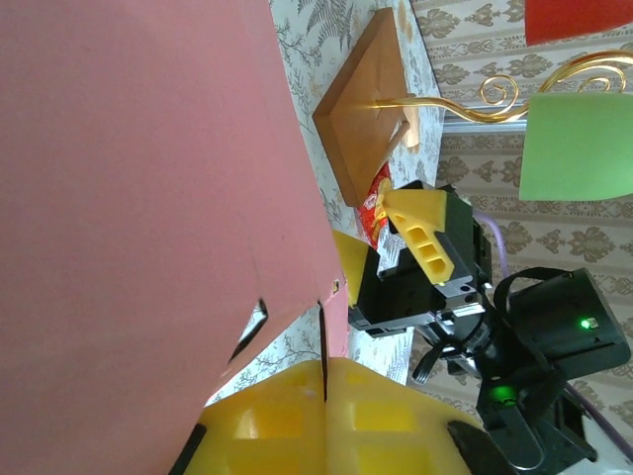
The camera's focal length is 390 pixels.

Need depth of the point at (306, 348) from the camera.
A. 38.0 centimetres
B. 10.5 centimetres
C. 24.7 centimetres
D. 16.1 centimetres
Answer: A. 38.0 centimetres
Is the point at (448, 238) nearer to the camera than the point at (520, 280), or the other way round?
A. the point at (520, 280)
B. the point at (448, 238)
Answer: B. the point at (448, 238)
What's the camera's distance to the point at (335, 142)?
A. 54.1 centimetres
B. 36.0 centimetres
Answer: B. 36.0 centimetres
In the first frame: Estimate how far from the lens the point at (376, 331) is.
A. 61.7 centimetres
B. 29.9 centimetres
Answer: B. 29.9 centimetres
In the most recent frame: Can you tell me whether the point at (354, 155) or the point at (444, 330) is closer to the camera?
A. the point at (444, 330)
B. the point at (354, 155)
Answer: A. the point at (444, 330)
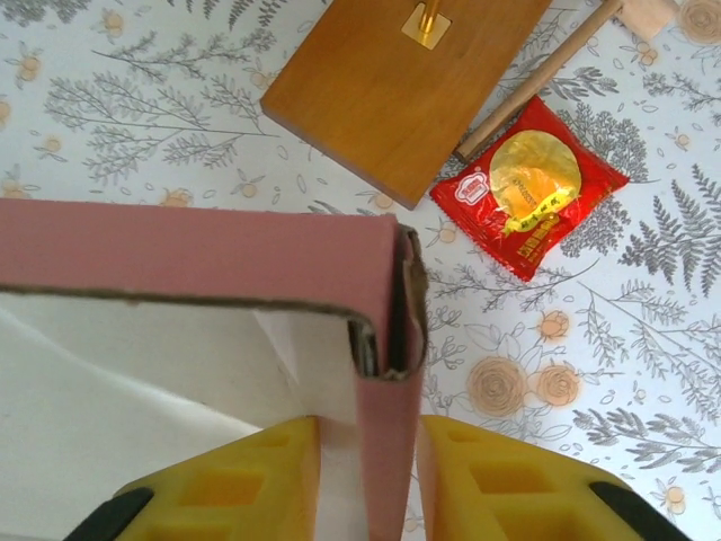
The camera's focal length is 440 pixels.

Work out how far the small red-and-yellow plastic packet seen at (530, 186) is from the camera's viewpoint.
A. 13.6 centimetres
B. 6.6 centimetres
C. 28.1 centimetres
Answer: C. 28.1 centimetres
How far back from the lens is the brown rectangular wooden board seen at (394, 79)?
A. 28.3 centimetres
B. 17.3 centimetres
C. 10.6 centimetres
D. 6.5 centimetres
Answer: A. 28.3 centimetres
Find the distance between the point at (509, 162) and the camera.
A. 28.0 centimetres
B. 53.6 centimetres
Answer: A. 28.0 centimetres
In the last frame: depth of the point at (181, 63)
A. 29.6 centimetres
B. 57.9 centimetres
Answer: A. 29.6 centimetres
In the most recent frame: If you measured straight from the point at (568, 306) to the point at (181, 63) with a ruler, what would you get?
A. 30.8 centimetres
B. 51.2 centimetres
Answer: A. 30.8 centimetres
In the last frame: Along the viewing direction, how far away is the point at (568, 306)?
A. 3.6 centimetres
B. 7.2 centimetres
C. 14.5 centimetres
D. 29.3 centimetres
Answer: D. 29.3 centimetres
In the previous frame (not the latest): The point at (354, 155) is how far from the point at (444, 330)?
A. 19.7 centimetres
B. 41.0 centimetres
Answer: A. 19.7 centimetres
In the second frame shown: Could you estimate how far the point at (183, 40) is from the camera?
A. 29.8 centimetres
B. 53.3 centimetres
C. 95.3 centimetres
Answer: A. 29.8 centimetres
